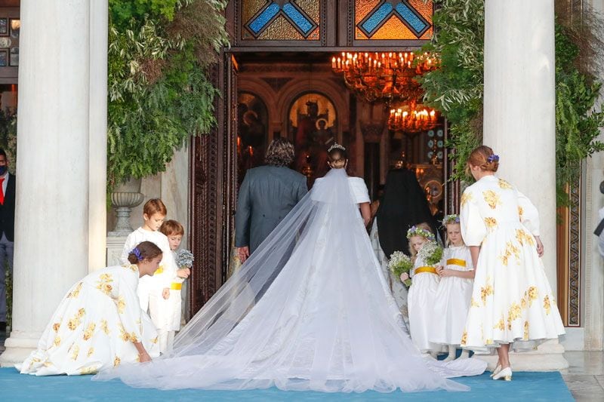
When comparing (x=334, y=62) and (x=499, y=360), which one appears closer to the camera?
(x=499, y=360)

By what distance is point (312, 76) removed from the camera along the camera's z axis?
880 inches

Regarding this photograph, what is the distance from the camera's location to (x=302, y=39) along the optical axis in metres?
12.5

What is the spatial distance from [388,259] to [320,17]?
2794mm

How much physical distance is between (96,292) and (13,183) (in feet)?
13.7

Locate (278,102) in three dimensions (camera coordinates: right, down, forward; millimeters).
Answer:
(-455, -1954, 22266)

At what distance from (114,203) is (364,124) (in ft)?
36.8

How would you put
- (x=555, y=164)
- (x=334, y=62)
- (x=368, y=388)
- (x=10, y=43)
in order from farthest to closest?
1. (x=334, y=62)
2. (x=10, y=43)
3. (x=555, y=164)
4. (x=368, y=388)

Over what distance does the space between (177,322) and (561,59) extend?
4264 mm

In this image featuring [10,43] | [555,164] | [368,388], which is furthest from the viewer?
[10,43]

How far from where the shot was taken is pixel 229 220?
12.8 metres

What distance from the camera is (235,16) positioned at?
12.5m

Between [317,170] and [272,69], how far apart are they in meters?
2.18

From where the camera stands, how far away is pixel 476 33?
10.7 meters

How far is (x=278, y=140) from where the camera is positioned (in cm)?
1070

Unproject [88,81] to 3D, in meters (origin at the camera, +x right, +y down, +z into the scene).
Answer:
(-1.79, -1.01, 9.48)

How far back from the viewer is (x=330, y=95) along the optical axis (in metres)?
22.4

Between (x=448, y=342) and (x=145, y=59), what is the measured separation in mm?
3925

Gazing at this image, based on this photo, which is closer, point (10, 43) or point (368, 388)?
point (368, 388)

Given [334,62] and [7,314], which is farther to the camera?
[334,62]

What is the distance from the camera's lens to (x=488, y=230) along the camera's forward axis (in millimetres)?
8398

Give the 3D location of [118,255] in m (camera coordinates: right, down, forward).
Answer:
(-1.81, 0.54, 11.09)

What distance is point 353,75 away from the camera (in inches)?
703
